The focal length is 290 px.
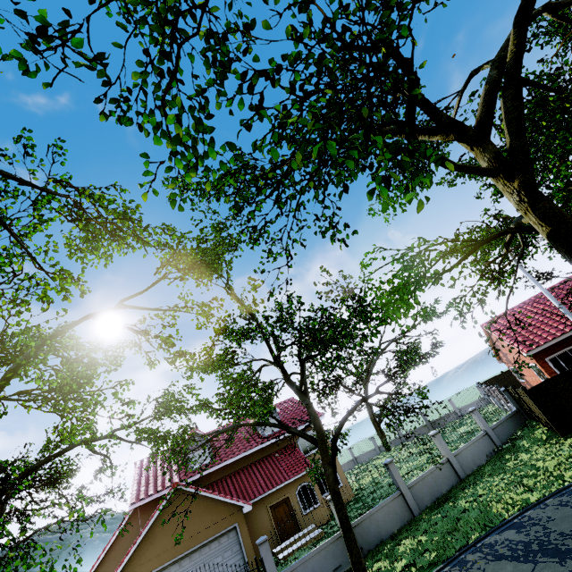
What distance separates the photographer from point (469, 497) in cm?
1306

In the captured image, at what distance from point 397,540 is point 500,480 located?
5.45 metres

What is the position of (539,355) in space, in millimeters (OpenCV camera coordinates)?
(17359, 4745, 19594)

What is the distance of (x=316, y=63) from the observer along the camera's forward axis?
3.25 meters

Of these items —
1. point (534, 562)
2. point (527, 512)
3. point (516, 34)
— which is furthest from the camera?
point (527, 512)

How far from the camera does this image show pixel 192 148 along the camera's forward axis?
331 centimetres

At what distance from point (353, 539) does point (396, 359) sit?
862cm

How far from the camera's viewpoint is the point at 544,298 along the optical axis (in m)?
23.3

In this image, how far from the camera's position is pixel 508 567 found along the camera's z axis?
792cm

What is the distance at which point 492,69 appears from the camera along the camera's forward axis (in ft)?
19.4

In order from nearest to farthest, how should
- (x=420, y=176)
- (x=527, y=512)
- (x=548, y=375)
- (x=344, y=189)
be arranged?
(x=420, y=176) → (x=344, y=189) → (x=527, y=512) → (x=548, y=375)

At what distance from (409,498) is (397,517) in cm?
111

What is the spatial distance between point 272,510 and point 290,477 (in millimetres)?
2274

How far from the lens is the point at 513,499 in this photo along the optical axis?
1121 centimetres

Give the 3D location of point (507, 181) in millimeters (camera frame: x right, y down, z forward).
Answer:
(3680, -1732, 4758)

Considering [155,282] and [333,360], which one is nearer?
[155,282]

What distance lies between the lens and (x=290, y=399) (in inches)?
1215

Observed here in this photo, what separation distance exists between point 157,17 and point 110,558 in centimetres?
2645

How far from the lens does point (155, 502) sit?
65.0ft

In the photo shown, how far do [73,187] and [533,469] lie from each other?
20606 mm

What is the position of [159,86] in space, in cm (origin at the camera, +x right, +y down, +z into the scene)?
(-164, -259, 371)

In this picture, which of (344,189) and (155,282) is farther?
(155,282)

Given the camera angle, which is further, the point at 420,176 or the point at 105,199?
the point at 105,199
